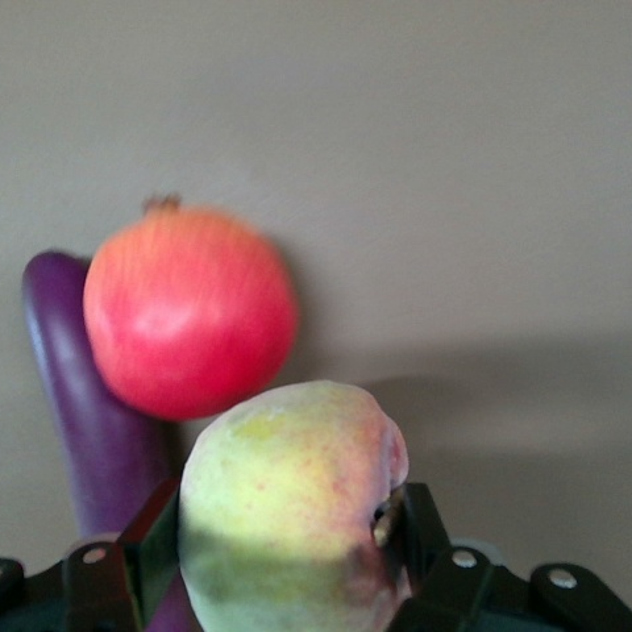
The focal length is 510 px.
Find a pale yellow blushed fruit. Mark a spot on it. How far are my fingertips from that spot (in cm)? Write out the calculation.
Where the fingertips would meet: pixel (297, 503), depth ≈ 16.4 cm
Pale yellow blushed fruit: pixel (289, 477), depth ≈ 12.6 cm
Ahead = object depth − fingertip depth = 12.6 − 16.4 = -3.8 cm
Right of the fingertips ≈ 0.0 cm
Down from the fingertips ≈ -2.0 cm
Distance = √(ahead² + right² + down²) = √((-3.8)² + 0.0² + (-2.0)²) = 4.3 cm
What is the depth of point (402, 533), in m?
0.139
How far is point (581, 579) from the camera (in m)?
0.100
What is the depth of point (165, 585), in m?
0.137
